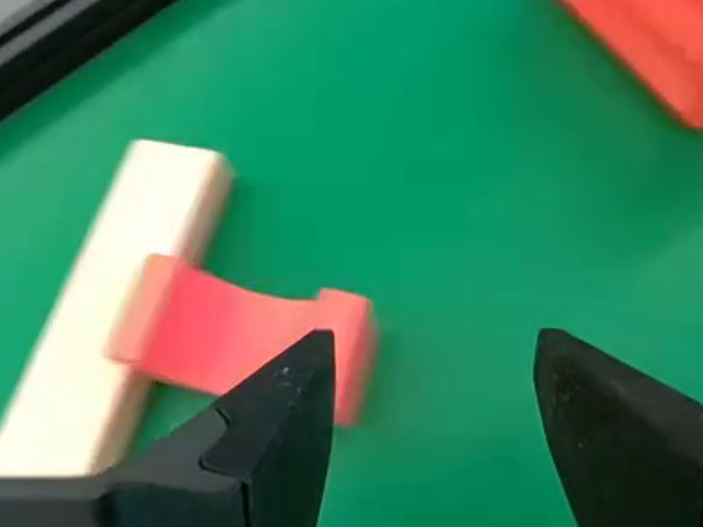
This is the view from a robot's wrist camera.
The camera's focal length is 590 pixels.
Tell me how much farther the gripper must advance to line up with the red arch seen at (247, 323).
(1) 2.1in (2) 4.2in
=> 1
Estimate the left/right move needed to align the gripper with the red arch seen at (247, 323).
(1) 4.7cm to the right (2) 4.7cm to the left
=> 2
